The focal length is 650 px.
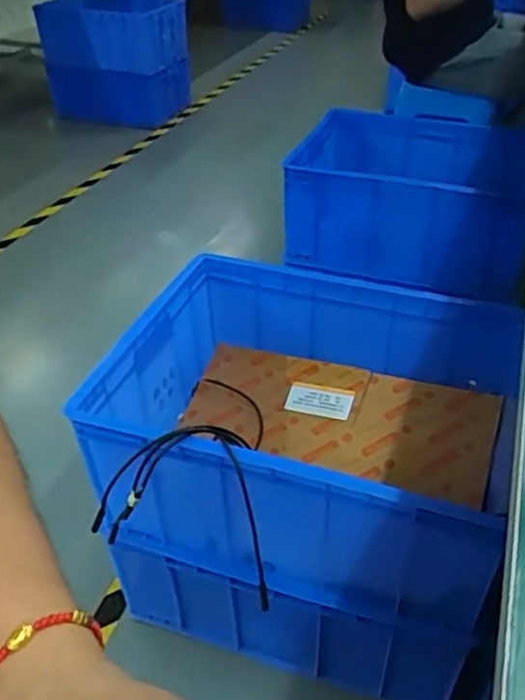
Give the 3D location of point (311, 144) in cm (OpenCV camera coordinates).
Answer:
(11.7, -49.4, 156.3)

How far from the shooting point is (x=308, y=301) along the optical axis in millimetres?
1024

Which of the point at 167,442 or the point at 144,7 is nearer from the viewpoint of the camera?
the point at 167,442

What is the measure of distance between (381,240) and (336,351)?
0.43 metres

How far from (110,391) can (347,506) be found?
1.094ft

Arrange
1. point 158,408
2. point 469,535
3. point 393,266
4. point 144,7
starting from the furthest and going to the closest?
1. point 144,7
2. point 393,266
3. point 158,408
4. point 469,535

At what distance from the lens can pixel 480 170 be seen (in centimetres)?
153.0

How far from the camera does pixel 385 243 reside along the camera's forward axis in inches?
54.24

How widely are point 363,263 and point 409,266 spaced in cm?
10.4

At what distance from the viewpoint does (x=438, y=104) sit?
1.69 meters

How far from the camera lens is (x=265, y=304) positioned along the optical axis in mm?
1049

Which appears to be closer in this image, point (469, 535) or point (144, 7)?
point (469, 535)

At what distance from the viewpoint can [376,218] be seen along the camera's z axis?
4.436 feet

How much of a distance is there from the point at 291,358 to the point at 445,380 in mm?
241

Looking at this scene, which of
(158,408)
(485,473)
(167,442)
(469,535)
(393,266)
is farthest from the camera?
(393,266)

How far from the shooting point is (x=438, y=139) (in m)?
1.59

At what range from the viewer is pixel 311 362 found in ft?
3.31

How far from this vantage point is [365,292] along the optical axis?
99.4 cm

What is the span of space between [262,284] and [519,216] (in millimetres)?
523

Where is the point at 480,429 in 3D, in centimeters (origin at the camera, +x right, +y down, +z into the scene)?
(30.3, 11.0, 89.4)

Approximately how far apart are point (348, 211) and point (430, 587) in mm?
846

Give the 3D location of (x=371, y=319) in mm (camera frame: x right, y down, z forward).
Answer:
(170, -47, 1003)

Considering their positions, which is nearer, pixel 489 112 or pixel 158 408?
pixel 158 408
